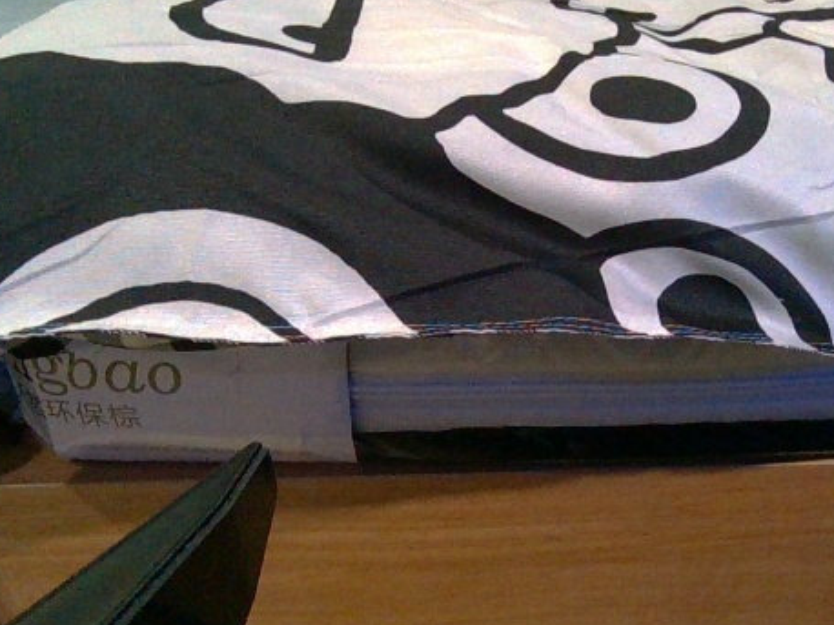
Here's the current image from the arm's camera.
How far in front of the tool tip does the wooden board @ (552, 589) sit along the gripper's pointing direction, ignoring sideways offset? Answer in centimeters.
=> Looks like 11.4 centimeters.
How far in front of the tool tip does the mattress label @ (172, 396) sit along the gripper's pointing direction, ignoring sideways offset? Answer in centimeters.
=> Looks like 11.7 centimeters.
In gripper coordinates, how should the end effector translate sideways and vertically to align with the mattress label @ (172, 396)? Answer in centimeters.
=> Move the gripper 11.5 centimeters to the left and 7.1 centimeters down.
